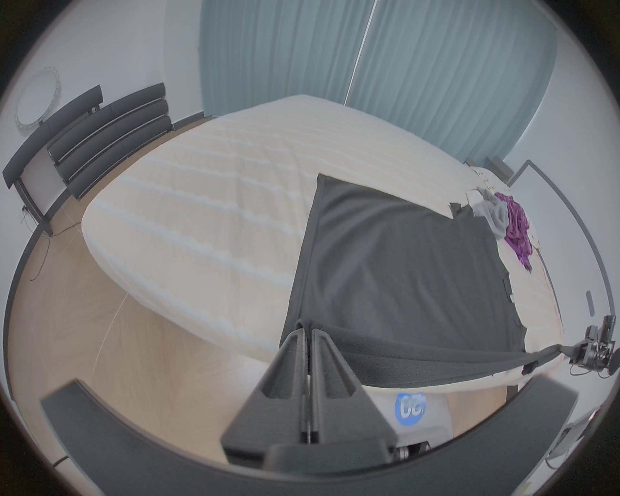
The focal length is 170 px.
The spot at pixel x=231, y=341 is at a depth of 172 millimetres.
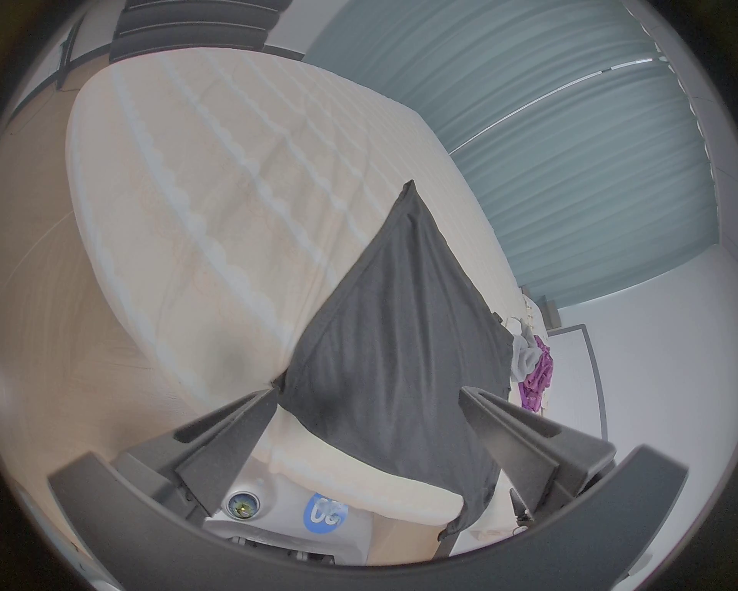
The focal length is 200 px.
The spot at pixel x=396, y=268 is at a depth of 259 millimetres.
